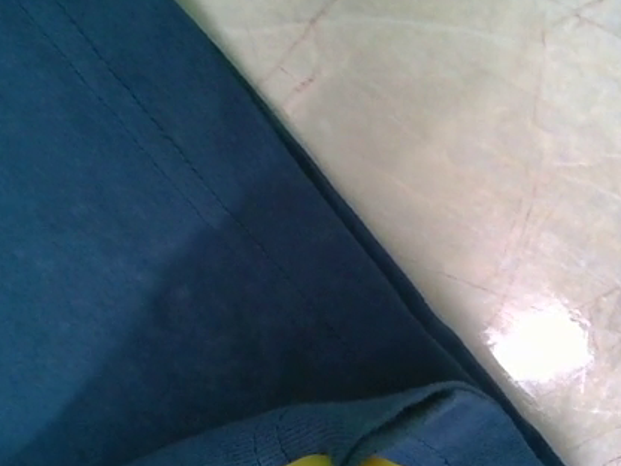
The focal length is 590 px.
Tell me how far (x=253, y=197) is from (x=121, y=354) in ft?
0.19

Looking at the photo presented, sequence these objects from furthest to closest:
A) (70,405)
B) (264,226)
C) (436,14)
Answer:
(70,405) → (264,226) → (436,14)

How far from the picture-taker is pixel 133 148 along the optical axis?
0.13 m

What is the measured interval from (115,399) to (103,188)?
0.06m

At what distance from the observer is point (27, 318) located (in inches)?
5.99

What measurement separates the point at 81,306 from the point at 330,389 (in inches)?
2.59

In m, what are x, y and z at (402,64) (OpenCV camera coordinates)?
(0.018, -0.032, 0.114)

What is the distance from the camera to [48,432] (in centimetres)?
16.5

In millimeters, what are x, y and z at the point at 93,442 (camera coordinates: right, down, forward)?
(-61, 59, 163)

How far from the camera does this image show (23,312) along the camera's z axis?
0.15 m

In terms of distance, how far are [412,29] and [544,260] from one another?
0.06 metres

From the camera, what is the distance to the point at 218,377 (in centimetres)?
14.9

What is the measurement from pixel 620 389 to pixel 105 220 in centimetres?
12.7

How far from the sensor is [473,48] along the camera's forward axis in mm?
111

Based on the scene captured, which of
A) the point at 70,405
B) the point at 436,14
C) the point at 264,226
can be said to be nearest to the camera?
the point at 436,14

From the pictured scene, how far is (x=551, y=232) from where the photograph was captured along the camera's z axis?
0.12 meters

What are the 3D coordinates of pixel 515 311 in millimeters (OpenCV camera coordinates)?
(47, 18, 130)

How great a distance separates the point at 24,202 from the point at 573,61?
123 millimetres

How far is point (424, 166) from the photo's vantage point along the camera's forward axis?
0.12 meters

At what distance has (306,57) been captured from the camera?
0.12 m

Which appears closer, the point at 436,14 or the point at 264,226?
the point at 436,14

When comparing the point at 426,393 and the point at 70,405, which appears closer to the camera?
the point at 426,393

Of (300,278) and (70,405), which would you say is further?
(70,405)
